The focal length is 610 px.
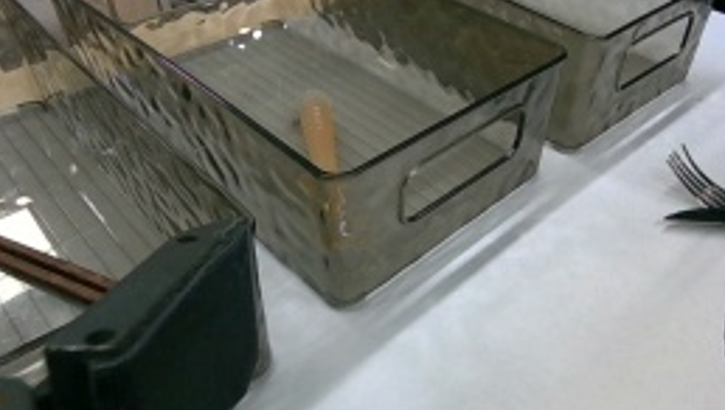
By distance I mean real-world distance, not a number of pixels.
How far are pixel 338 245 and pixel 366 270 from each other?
25 mm

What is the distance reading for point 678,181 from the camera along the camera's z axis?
1.089ft

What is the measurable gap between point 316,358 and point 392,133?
0.528 ft

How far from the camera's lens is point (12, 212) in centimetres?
32.3

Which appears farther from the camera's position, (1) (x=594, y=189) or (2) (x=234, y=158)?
(1) (x=594, y=189)

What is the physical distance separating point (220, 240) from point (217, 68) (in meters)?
0.362

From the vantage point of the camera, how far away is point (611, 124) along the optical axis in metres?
0.368

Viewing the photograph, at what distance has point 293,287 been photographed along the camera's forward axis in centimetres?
28.2

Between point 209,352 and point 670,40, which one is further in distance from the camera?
point 670,40

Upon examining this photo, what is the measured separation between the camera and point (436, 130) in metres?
0.243

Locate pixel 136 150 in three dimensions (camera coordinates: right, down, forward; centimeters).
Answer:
(-9.4, -2.3, 27.2)

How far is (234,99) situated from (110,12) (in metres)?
0.094

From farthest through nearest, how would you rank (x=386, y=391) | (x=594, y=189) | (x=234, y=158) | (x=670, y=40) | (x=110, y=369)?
1. (x=670, y=40)
2. (x=594, y=189)
3. (x=234, y=158)
4. (x=386, y=391)
5. (x=110, y=369)

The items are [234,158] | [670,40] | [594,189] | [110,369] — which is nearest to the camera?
[110,369]

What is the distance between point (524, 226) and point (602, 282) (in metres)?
0.050

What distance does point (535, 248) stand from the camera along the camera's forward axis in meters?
0.296

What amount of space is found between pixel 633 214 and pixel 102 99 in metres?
0.263

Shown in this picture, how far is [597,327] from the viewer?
0.844 ft

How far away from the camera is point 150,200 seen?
296 mm

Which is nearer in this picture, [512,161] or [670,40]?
[512,161]

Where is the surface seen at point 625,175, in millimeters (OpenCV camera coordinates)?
(153, -17, 337)

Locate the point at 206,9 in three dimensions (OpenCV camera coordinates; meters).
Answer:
(-0.107, -0.137, 0.445)

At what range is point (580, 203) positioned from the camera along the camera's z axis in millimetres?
320
